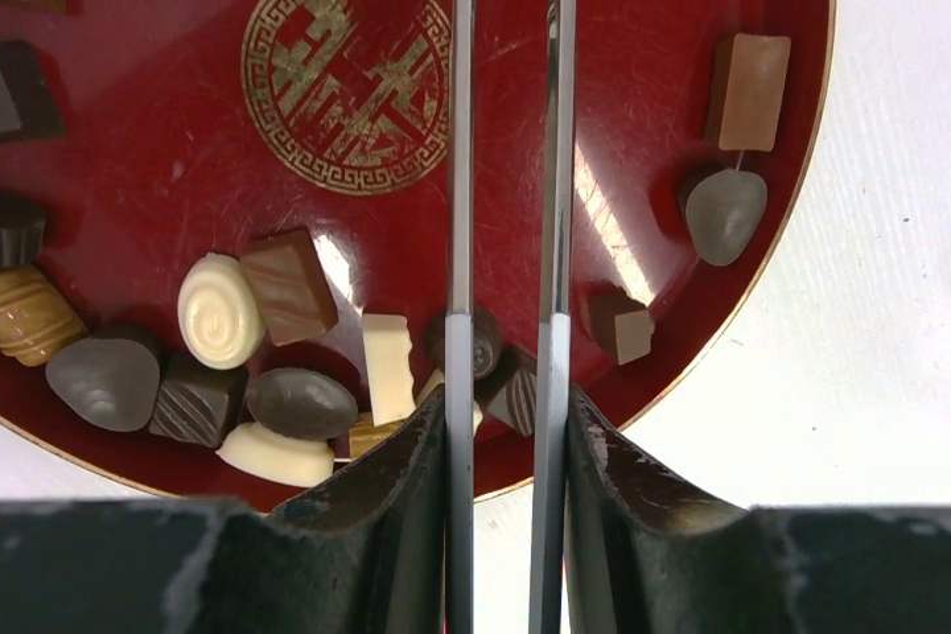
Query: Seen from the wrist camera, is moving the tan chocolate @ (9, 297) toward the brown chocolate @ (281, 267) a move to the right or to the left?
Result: right
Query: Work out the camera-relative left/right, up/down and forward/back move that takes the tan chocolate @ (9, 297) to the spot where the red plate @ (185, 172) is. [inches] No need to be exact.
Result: right 2, up 2 and forward 0
